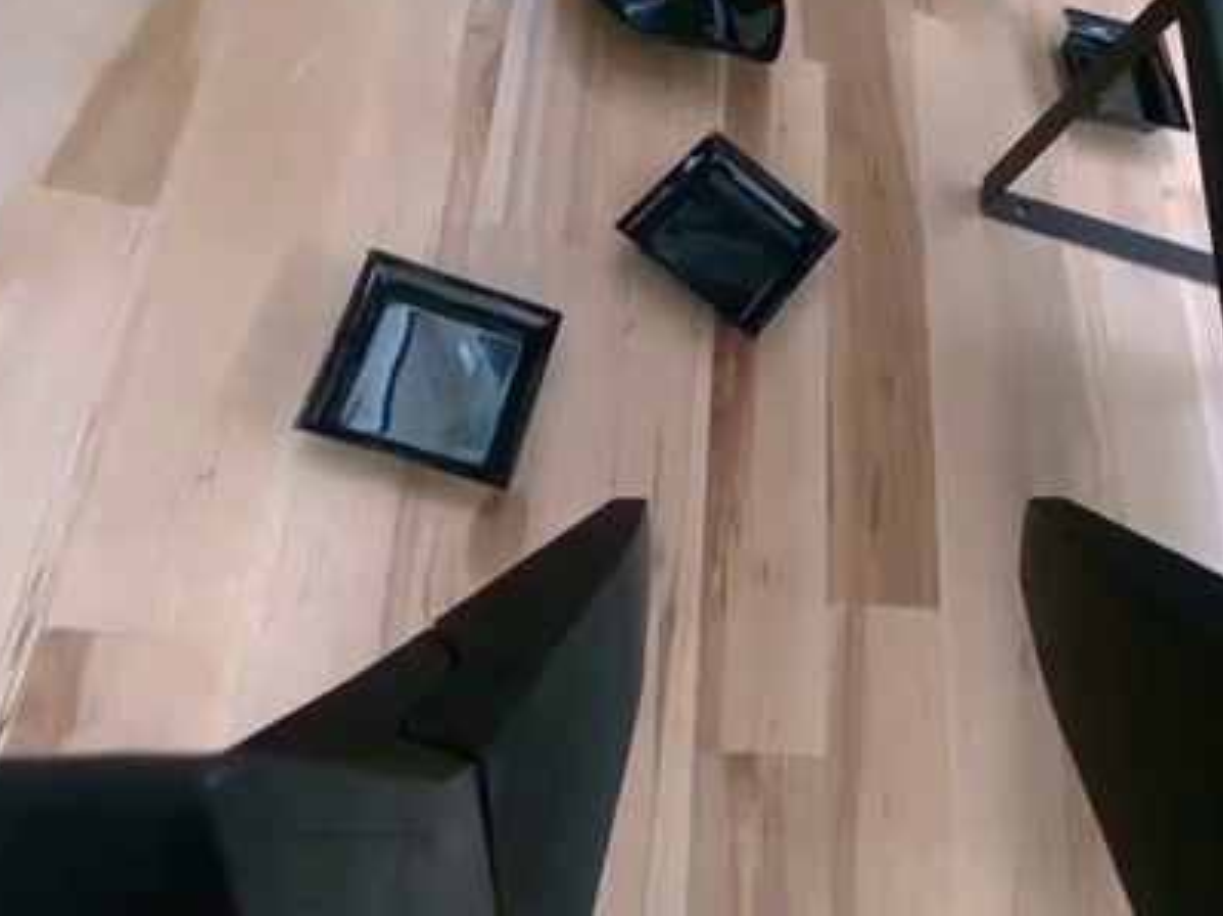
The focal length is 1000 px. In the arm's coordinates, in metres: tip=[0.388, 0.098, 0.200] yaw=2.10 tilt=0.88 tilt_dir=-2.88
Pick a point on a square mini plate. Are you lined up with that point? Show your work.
Square mini plate: at (436, 363)
Spot straight below the gripper: (579, 745)
Offset right in the picture ≈ -0.055 m
Offset up in the picture ≈ 0.106 m
Picture right, in the arm's axes = (cos(yaw), sin(yaw)) = (cos(2.10), sin(2.10)) = (-0.505, 0.863)
Picture up, in the arm's axes = (-sin(yaw), cos(yaw)) = (-0.863, -0.505)
Move = offset right · picture right + offset up · picture up = -0.055 · (-0.505, 0.863) + 0.106 · (-0.863, -0.505) = (-0.064, -0.101) m
New position = tip + move = (0.388, 0.098) + (-0.064, -0.101) = (0.324, -0.003) m
Distance to move = √((-0.064)² + (-0.101)²) = 0.120 m
Lined up (within 0.02 m)? 0.120 ≥ 0.02, so no
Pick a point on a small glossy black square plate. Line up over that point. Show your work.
Small glossy black square plate: at (1144, 105)
Spot straight below the gripper: (579, 745)
Offset right in the picture ≈ 0.247 m
Offset up in the picture ≈ 0.297 m
Picture right, in the arm's axes = (cos(yaw), sin(yaw)) = (cos(2.10), sin(2.10)) = (-0.505, 0.863)
Picture up, in the arm's axes = (-sin(yaw), cos(yaw)) = (-0.863, -0.505)
Move = offset right · picture right + offset up · picture up = 0.247 · (-0.505, 0.863) + 0.297 · (-0.863, -0.505) = (-0.381, 0.063) m
New position = tip + move = (0.388, 0.098) + (-0.381, 0.063) = (0.007, 0.161) m
Distance to move = √((-0.381)² + 0.063²) = 0.386 m
Lined up before moving (within 0.02 m)? 0.386 ≥ 0.02, so no
